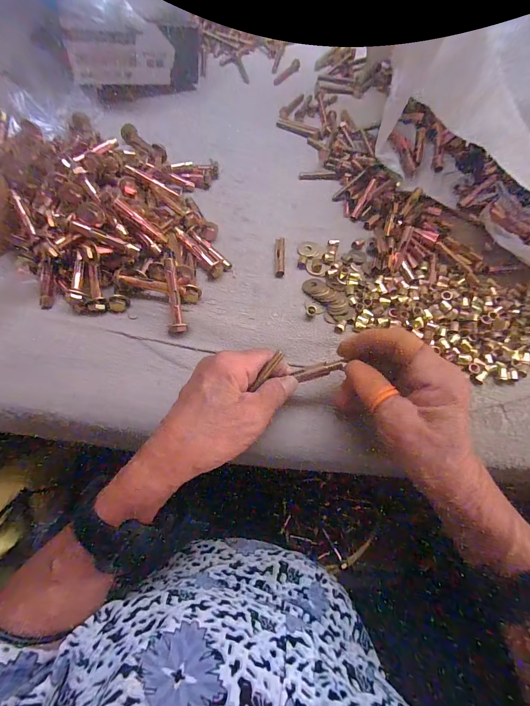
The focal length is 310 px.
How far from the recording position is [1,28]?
0.335m

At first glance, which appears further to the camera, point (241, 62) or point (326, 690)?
point (241, 62)

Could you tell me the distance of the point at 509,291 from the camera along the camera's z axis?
12.51 inches

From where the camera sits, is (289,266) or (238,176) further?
(238,176)

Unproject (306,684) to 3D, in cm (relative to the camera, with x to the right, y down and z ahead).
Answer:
(2.5, 20.2, 19.1)

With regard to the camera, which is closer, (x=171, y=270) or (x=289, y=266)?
(x=171, y=270)

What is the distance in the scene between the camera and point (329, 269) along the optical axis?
1.073 ft

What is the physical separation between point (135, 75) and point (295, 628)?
0.612 m

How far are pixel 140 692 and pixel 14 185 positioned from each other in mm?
382

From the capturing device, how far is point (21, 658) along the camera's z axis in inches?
7.11

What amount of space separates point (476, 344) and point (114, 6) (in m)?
0.511

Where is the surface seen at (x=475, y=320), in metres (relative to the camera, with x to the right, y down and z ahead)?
(0.199, -0.031, 0.296)

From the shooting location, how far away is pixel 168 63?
41.1cm

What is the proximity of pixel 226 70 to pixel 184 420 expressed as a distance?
0.549 meters

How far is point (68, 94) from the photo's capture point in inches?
14.70

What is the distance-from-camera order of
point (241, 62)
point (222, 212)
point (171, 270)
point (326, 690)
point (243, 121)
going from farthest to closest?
point (241, 62) > point (243, 121) > point (222, 212) > point (171, 270) > point (326, 690)

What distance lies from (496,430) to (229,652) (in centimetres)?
26.2

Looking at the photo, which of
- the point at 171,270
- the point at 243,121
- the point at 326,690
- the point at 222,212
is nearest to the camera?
the point at 326,690

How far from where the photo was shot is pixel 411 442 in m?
0.196

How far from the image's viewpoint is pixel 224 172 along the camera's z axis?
1.271 feet

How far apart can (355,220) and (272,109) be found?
0.731 feet

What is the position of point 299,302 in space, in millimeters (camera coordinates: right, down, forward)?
(35, -51, 316)

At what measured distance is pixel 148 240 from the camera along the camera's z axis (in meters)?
0.299
